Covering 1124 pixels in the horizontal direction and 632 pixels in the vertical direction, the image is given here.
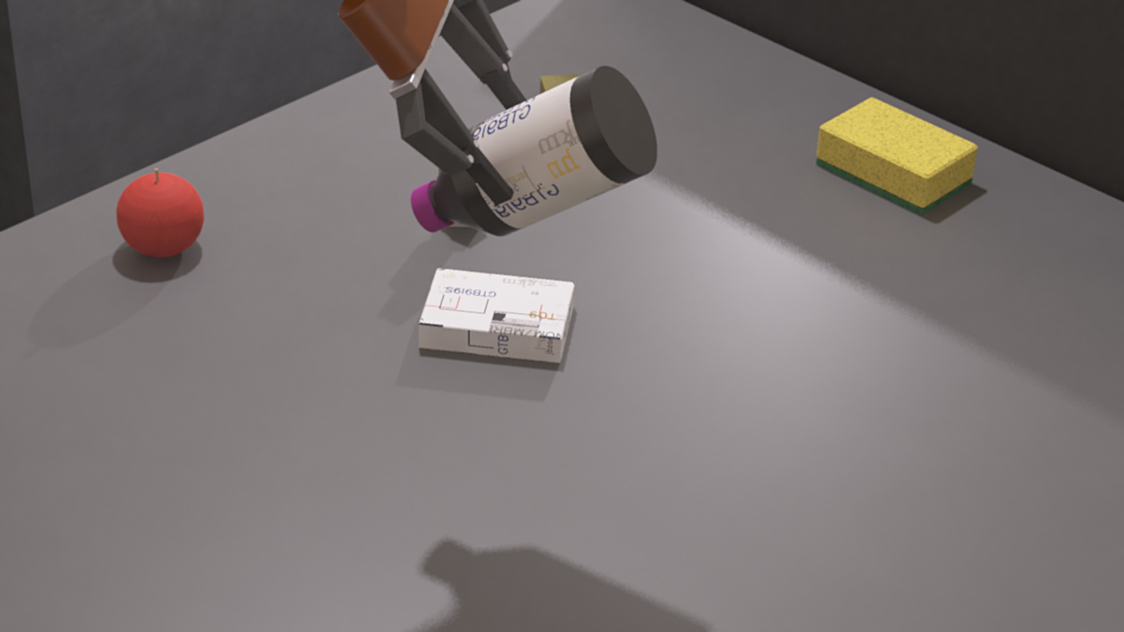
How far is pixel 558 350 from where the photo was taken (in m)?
1.564

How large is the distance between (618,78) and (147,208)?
18.10 inches

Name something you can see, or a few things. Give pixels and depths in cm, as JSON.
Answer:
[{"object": "bottle", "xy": [549, 156], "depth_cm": 129.4}]

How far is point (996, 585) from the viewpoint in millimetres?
1395

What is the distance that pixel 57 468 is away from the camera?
1.459 m

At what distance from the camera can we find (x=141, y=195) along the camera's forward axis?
1.629m

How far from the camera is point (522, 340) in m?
1.563

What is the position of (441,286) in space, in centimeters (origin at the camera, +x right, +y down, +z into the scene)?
(-8.7, -2.1, 160.6)

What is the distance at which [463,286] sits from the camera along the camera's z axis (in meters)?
1.606

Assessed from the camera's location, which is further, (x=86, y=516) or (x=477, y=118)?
(x=477, y=118)

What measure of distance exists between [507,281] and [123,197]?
292 mm

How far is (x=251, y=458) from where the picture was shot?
147.4 cm

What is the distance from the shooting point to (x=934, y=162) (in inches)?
68.46

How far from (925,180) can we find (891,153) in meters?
0.040

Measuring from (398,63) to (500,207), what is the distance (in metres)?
0.116

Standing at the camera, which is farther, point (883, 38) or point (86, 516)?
point (883, 38)

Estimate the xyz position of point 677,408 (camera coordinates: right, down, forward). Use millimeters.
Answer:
(80, 64, 1532)

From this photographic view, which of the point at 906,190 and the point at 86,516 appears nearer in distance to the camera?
the point at 86,516
